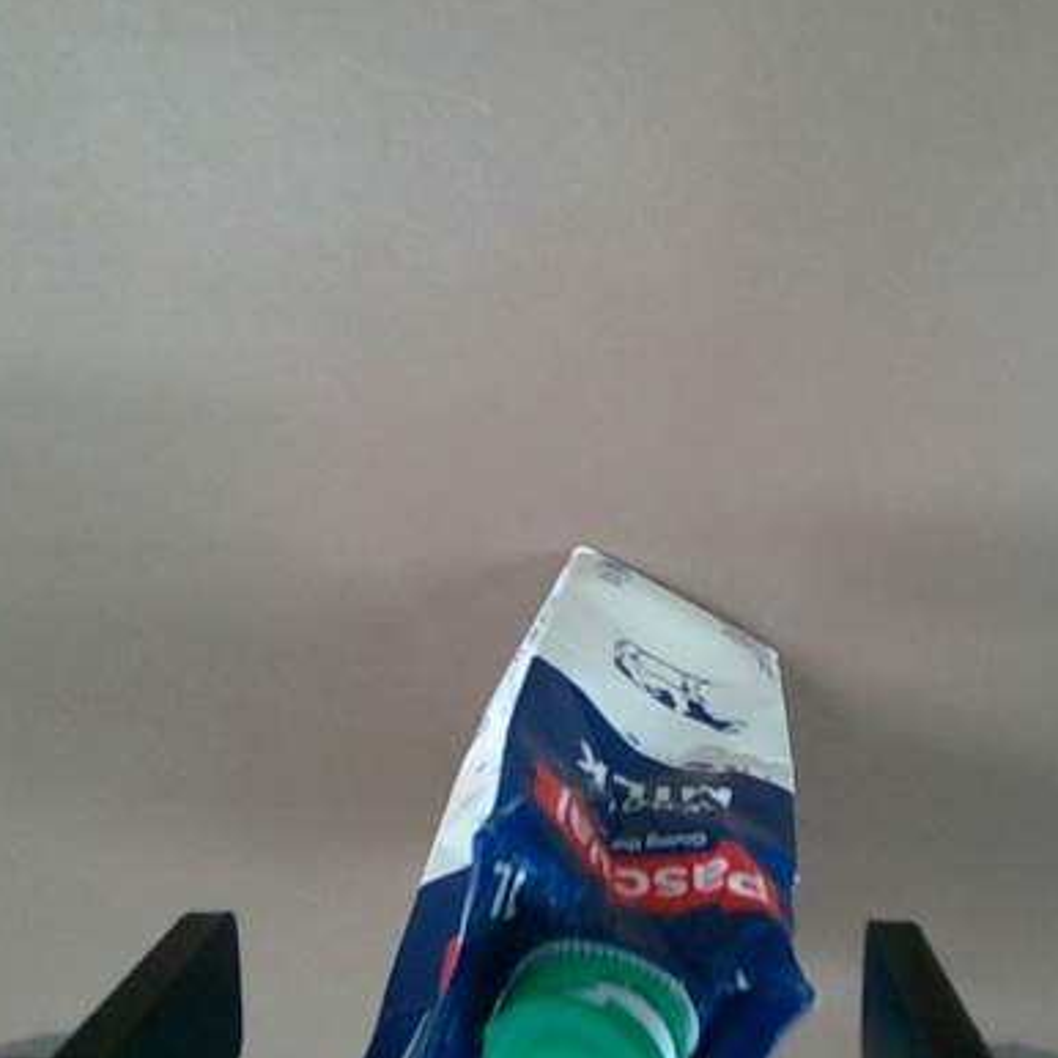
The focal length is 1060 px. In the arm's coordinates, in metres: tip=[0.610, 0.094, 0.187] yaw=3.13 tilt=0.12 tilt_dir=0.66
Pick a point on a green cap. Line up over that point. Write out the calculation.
Green cap: pixel (590, 1037)
Spot straight below the gripper: (562, 946)
Gap right in the image ≈ 0.006 m
Gap up in the image ≈ -0.008 m
Image right, in the arm's axes = (cos(yaw), sin(yaw)) = (cos(3.13), sin(3.13)) = (-1.000, 0.012)
Image up, in the arm's axes = (-sin(yaw), cos(yaw)) = (-0.012, -1.000)
Move = gap right × image right + gap up × image up = 0.006 × (-1.000, 0.012) + (-0.008) × (-0.012, -1.000) = (-0.006, 0.008) m
Target = tip + move = (0.610, 0.094) + (-0.006, 0.008) = (0.604, 0.102) m
Distance to move = √((-0.006)² + 0.008²) = 0.010 m
Lined up before the move (within 0.02 m)? 0.010 < 0.02, so yes
